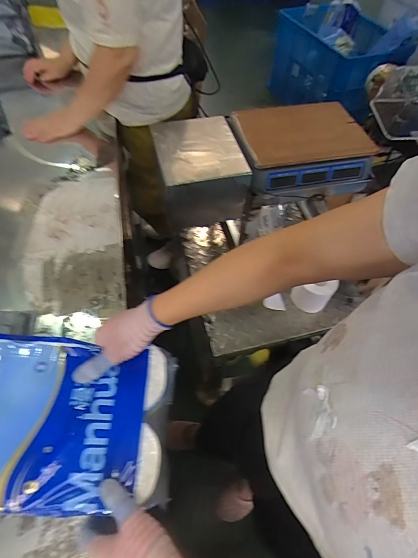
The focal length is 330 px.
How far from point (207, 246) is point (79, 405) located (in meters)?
0.762

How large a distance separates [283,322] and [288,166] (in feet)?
1.426

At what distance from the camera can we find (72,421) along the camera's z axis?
1.356 ft

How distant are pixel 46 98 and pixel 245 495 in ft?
4.841

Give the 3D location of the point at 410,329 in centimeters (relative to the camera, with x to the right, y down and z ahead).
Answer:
(13.2, 3.3, 21.5)

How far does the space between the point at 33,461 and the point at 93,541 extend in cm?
11.1

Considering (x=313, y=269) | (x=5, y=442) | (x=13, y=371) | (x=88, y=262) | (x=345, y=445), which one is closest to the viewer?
(x=345, y=445)

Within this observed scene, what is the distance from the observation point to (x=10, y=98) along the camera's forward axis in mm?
1073

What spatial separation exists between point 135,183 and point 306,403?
107.2 cm

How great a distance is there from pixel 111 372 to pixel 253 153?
0.596m

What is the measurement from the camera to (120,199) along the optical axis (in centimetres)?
82.0

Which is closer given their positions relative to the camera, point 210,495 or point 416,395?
point 416,395

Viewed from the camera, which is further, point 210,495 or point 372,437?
point 210,495

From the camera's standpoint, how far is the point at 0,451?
0.390 metres

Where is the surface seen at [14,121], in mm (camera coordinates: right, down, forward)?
(-602, -487, 1019)

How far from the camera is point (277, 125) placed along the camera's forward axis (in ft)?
2.742

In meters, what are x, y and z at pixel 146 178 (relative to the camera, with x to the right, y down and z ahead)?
(-0.224, -0.357, 1.175)

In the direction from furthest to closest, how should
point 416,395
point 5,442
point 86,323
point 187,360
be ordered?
point 187,360
point 86,323
point 5,442
point 416,395

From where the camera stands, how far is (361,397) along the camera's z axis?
9.00 inches

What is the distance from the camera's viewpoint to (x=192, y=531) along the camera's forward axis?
1.024 m

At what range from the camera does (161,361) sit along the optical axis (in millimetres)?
467

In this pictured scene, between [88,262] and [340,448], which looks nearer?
[340,448]

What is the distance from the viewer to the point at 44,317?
60.7 centimetres
